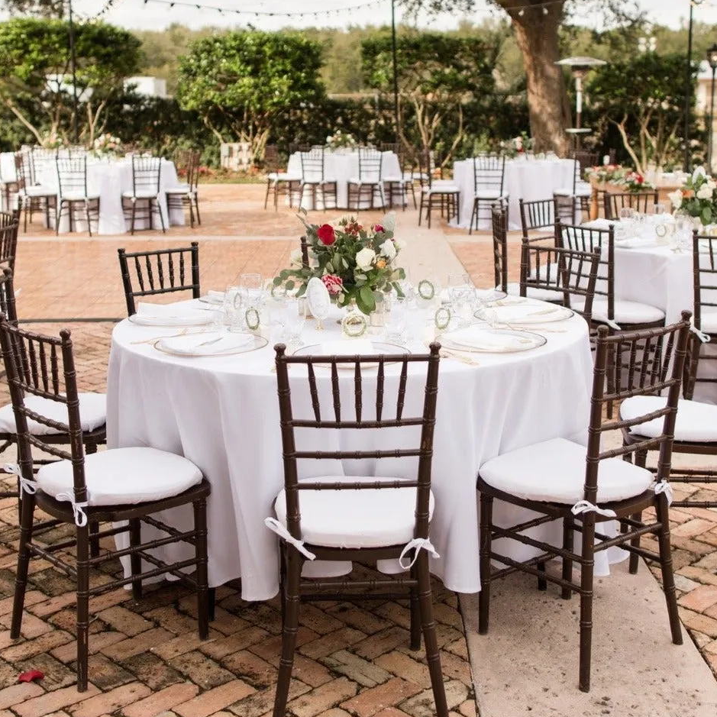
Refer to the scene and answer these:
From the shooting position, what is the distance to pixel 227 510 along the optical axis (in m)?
3.45

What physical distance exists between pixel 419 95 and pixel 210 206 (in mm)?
5864

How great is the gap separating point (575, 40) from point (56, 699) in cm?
1950

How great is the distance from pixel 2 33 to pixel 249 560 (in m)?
20.1

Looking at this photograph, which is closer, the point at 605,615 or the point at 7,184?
the point at 605,615

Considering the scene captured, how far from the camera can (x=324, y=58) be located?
2221 cm

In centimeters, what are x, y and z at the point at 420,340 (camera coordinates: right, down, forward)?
(21, -6, 374)

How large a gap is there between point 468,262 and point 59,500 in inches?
311

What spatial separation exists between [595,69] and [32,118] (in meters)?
11.1

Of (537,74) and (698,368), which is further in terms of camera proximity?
(537,74)

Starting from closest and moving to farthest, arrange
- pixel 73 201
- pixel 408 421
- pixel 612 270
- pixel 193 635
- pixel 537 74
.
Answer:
pixel 408 421
pixel 193 635
pixel 612 270
pixel 73 201
pixel 537 74

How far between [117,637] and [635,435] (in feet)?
6.21

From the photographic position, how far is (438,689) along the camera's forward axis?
292 centimetres

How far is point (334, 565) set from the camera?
344cm

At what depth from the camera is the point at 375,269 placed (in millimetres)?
3873

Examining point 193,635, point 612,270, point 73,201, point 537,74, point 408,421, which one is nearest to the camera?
point 408,421

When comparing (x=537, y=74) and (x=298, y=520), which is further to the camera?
(x=537, y=74)

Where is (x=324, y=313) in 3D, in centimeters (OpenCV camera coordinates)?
(-12, -16, 389)

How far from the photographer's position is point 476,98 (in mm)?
20816

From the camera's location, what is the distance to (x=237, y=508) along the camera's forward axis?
3327mm

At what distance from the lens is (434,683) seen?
9.60 feet

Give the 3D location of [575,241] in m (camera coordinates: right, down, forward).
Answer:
(1.26, -0.68, 6.35)

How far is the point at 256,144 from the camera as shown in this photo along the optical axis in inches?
856
